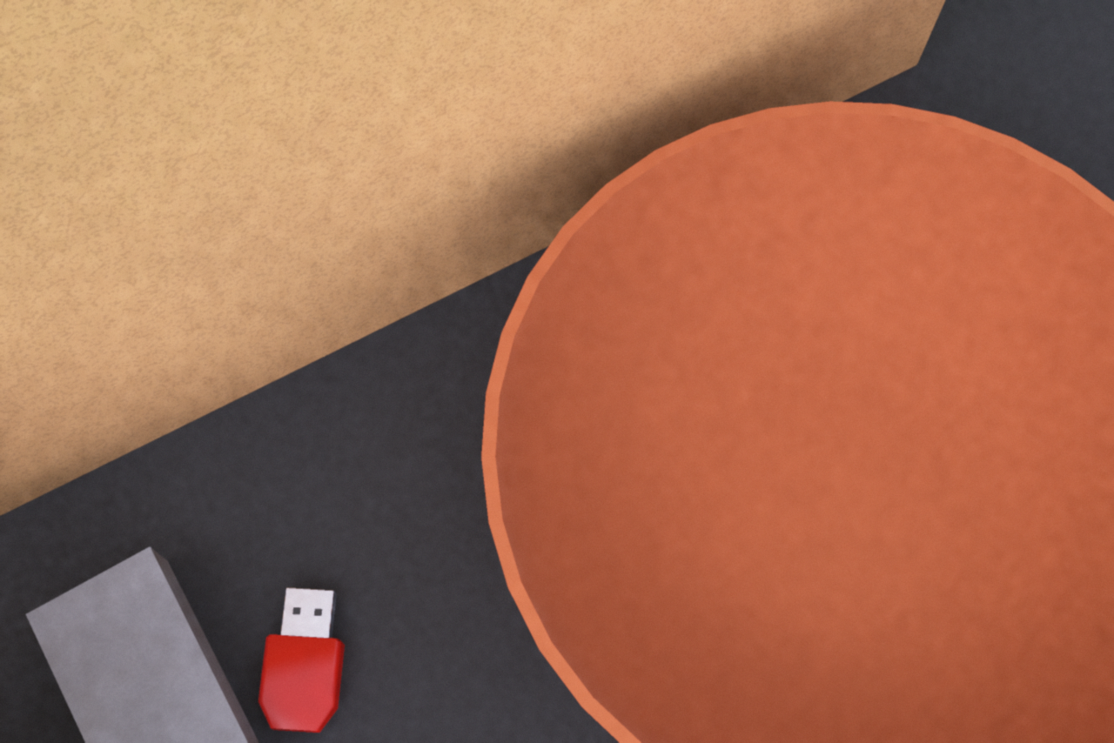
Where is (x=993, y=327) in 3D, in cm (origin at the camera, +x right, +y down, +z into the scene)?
(11.1, -1.1, 37.4)

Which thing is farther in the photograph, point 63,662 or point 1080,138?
point 1080,138

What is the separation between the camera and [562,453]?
1.173ft

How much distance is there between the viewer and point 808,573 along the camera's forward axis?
36.8 centimetres

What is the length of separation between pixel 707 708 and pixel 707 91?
14.9cm

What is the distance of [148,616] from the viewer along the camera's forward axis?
1.154 feet

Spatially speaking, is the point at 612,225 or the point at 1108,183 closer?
the point at 612,225

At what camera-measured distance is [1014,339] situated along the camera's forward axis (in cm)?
37.2

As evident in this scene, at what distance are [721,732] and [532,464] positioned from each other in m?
0.075

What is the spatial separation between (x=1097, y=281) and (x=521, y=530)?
150mm

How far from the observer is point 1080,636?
0.344 meters

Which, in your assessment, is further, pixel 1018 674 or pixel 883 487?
pixel 883 487

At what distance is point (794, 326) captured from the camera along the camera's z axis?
1.266ft

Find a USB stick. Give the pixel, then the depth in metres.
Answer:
(302, 664), 0.357 metres

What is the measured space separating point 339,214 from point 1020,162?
0.518 ft

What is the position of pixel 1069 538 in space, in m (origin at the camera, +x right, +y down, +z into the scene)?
(0.124, 0.041, 0.359)

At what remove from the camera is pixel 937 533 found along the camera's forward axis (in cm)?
37.1

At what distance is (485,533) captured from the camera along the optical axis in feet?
1.232
